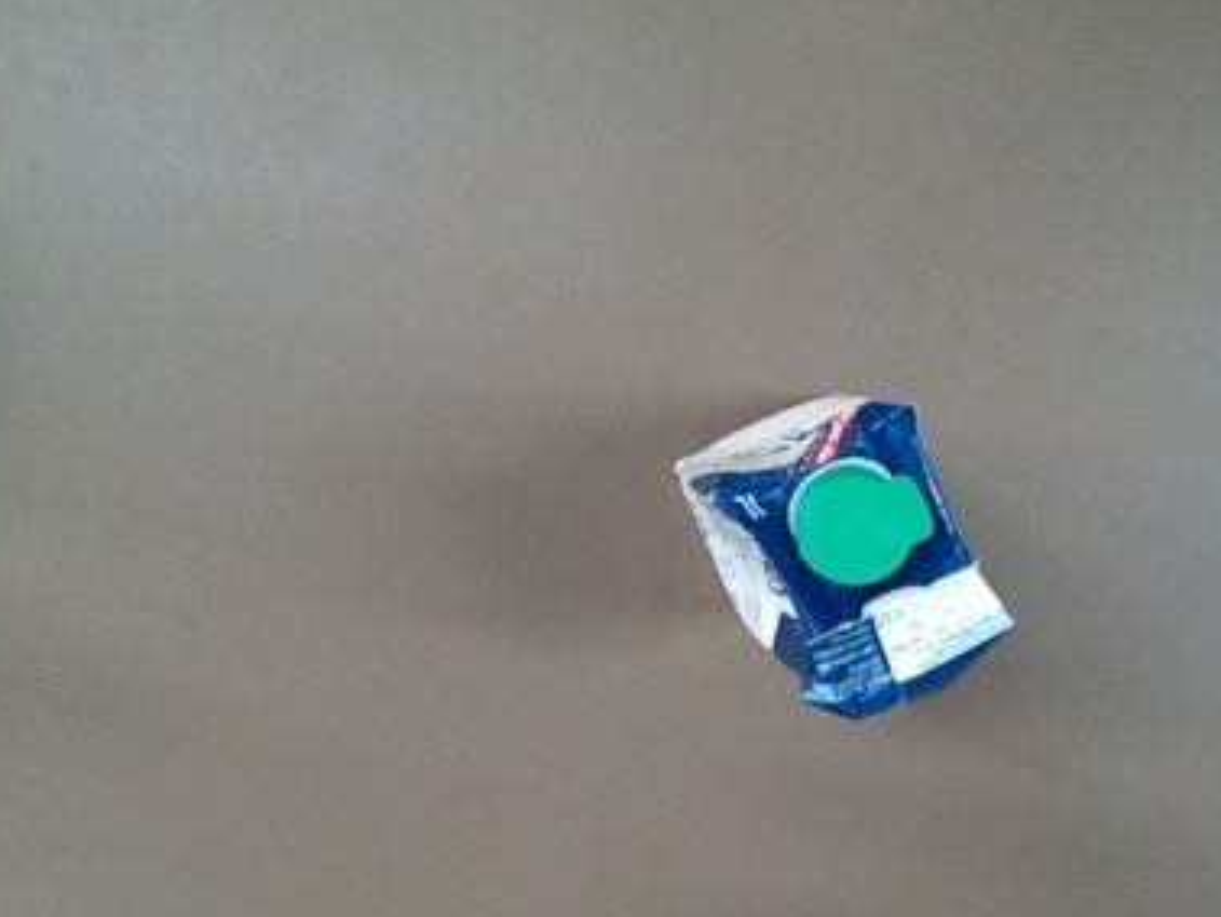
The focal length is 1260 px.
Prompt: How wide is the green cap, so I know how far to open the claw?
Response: 36 mm.

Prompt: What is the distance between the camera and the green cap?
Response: 340 mm.

